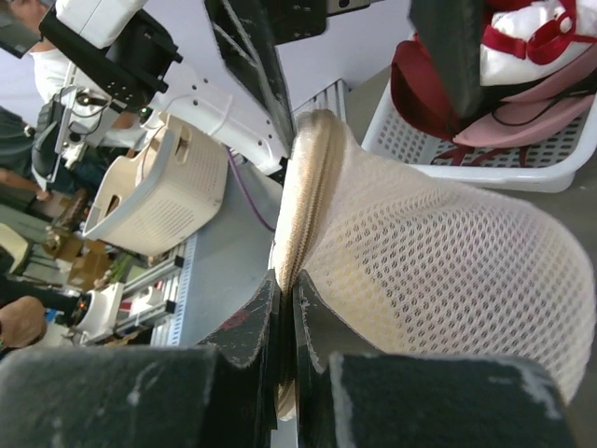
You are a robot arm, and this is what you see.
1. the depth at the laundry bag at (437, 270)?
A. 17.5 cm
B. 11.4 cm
A
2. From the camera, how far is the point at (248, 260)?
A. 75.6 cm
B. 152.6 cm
A
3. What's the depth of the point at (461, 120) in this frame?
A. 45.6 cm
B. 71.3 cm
A
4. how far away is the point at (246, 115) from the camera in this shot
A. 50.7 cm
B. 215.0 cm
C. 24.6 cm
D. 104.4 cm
A
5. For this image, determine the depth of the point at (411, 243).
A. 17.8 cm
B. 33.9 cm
A
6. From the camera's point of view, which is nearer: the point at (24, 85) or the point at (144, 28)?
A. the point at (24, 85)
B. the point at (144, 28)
B
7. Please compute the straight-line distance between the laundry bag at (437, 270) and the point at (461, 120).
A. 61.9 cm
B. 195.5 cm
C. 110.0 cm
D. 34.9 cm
D
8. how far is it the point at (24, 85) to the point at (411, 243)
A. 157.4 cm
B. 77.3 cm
A
